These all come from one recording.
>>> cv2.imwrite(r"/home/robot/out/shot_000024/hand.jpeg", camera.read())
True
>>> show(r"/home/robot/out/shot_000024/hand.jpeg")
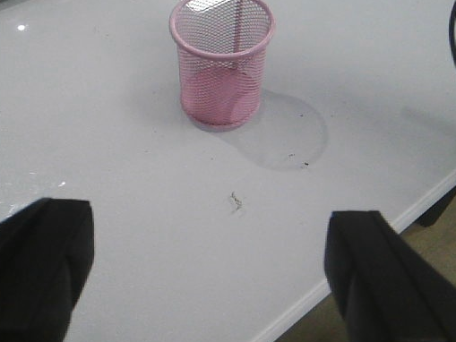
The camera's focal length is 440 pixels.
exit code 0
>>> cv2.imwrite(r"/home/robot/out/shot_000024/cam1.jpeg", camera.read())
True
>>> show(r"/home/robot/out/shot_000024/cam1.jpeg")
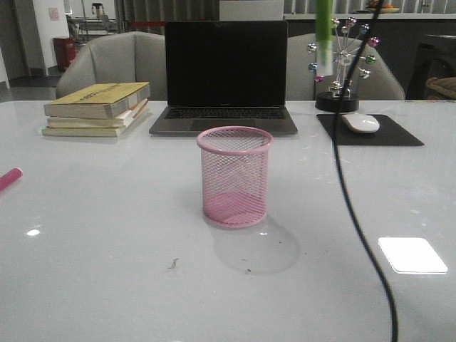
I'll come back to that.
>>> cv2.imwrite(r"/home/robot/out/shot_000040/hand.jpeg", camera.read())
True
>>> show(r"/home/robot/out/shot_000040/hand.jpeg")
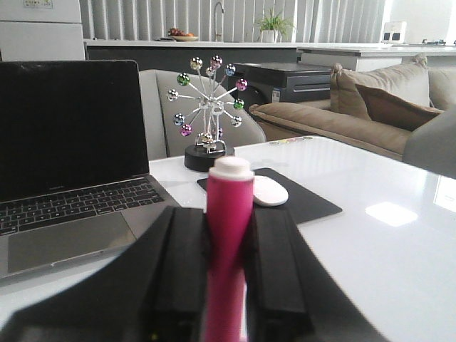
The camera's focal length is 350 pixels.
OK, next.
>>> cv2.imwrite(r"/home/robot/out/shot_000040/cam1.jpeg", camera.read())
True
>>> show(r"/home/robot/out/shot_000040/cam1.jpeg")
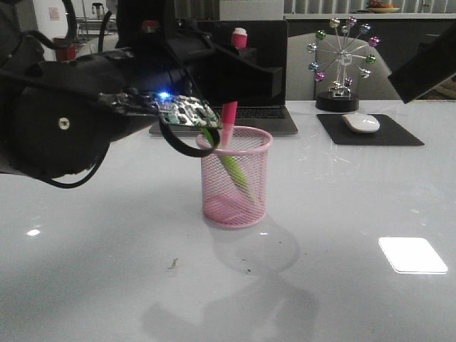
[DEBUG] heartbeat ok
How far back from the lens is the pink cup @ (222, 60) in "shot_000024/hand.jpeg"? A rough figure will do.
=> 34 cm
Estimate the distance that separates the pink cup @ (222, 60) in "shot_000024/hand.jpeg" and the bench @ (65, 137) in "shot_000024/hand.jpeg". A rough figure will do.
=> 18 cm
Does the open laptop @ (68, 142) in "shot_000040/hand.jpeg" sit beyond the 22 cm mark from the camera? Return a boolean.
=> true
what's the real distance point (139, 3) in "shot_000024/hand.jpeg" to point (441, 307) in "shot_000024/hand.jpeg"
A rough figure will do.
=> 51 cm
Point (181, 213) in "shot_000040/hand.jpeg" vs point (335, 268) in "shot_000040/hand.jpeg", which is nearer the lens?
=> point (181, 213) in "shot_000040/hand.jpeg"
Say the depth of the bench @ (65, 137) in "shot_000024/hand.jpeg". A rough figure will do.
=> 41 cm
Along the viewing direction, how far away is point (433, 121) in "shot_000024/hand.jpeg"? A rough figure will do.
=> 43 cm
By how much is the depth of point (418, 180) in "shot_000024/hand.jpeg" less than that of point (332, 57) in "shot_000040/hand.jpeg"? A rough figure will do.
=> 191 cm
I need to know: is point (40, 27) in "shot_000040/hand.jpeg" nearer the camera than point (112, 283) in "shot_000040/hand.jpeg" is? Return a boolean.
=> false
